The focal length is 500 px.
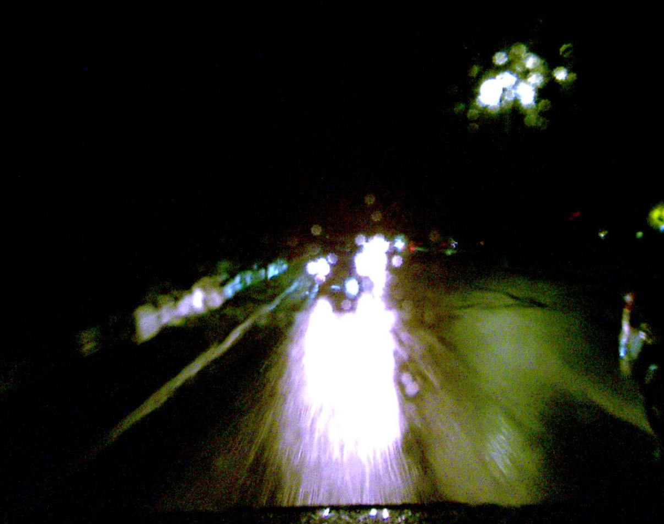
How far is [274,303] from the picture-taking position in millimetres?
13229

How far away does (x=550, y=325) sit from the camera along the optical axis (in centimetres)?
947

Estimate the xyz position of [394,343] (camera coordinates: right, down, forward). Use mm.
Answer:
(1015, 1341, 8234)

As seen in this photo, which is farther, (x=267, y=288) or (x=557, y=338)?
(x=267, y=288)

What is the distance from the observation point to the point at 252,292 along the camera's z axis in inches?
578

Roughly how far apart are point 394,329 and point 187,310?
3.84 meters

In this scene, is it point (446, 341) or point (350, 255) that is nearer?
point (446, 341)

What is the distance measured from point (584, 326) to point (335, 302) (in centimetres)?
710

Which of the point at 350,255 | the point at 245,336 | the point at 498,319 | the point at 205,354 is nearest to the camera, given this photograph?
the point at 205,354

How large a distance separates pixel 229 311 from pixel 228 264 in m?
2.04

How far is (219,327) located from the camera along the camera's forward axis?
9.25 m

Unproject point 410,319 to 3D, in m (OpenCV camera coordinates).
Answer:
(1.68, 1.22, 10.74)

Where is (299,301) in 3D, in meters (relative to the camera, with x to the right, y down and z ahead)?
(-0.94, 1.13, 14.59)

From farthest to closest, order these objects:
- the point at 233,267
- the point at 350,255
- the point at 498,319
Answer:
1. the point at 350,255
2. the point at 233,267
3. the point at 498,319

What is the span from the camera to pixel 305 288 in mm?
18629

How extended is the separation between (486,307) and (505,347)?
4777 millimetres

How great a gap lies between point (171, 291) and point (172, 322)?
1.80ft

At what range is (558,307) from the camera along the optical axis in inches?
457

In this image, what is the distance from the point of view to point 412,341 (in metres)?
8.36

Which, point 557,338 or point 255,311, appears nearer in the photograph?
point 557,338

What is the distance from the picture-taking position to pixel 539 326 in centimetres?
944

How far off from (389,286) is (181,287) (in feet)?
35.1

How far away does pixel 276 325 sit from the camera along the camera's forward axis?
10.5 m
